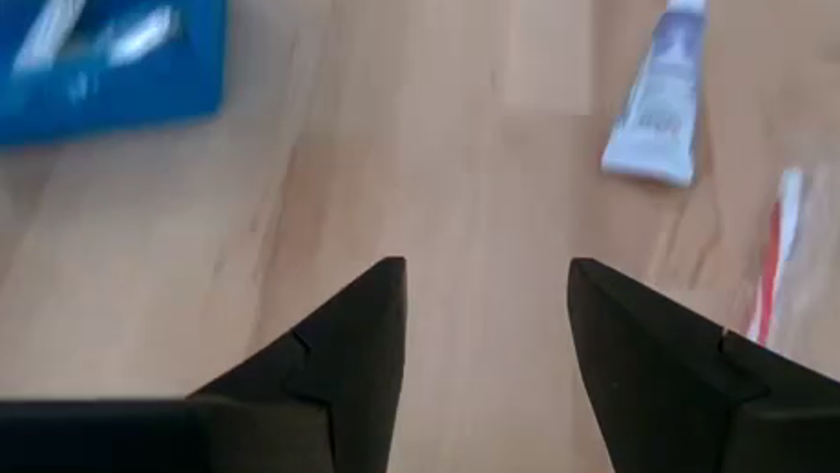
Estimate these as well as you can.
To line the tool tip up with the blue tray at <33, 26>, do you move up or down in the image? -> up
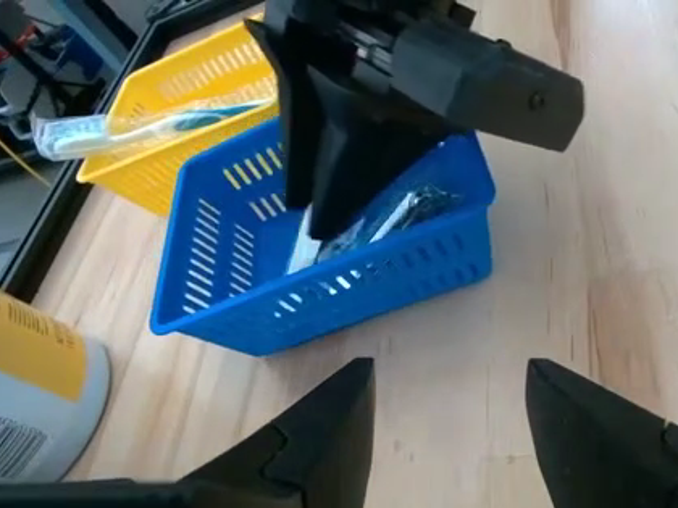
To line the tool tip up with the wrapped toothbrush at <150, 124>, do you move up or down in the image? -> up
